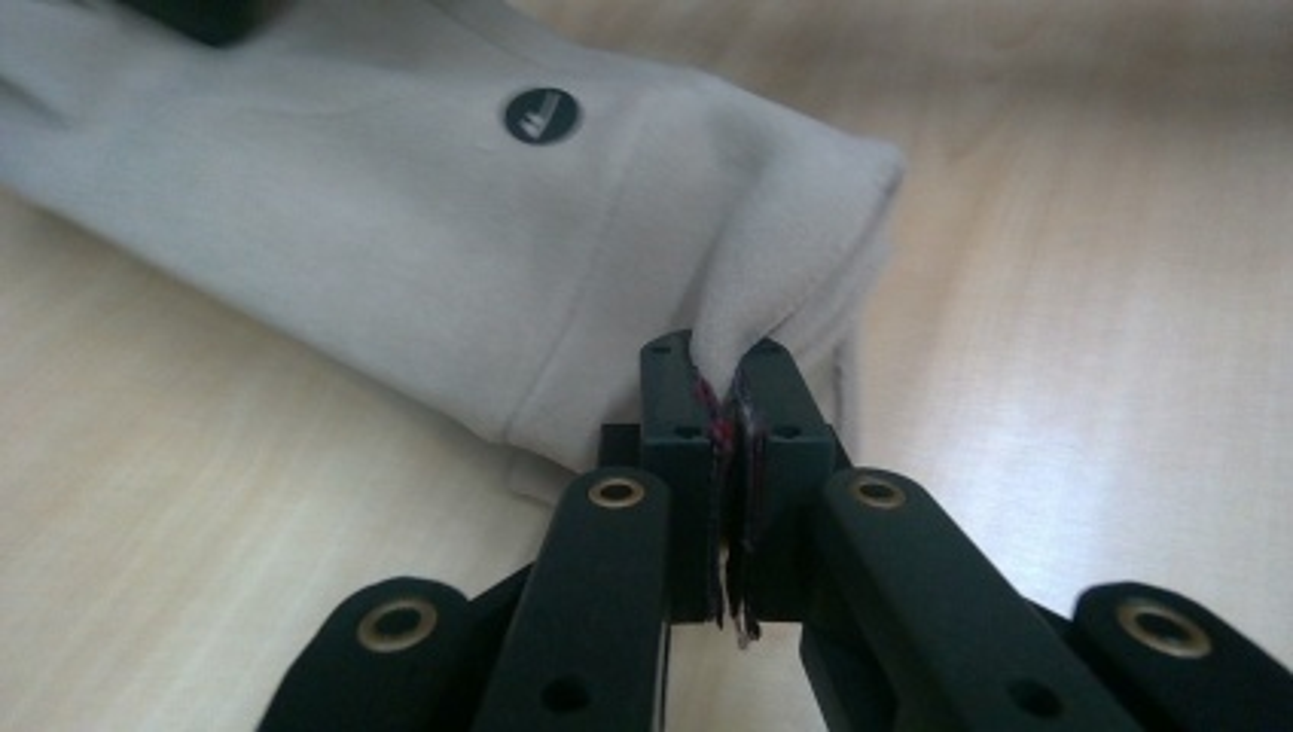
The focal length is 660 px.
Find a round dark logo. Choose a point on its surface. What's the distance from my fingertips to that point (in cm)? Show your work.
Where the fingertips would meet: at (703, 410), depth ≈ 11.4 cm
Round dark logo: at (541, 117), depth ≈ 14.4 cm
Forward = object depth − fingertip depth = 14.4 − 11.4 = 3.0 cm
Right of the fingertips ≈ -3.3 cm
Down from the fingertips ≈ -6.2 cm
Total distance = √(forward² + right² + down²) = √(3.0² + (-3.3)² + (-6.2)²) = 7.6 cm
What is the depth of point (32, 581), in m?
0.137
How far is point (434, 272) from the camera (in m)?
0.129
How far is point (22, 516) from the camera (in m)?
0.144
